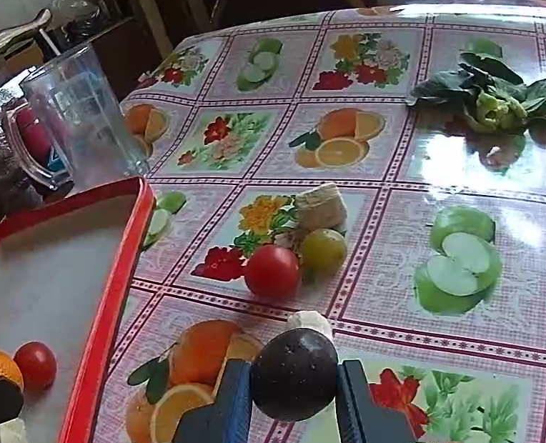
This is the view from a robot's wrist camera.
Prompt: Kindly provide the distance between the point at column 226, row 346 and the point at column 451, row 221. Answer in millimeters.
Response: About 158 millimeters apart.

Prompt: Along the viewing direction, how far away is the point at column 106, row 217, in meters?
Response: That's 0.383 meters.

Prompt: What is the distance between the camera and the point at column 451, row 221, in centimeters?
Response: The point at column 451, row 221 sits about 26.3 centimeters away.

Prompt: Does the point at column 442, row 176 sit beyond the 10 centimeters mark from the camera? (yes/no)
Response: Yes.

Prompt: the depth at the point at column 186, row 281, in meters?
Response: Close to 0.293 meters.

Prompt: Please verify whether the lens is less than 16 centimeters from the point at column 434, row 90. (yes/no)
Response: No.

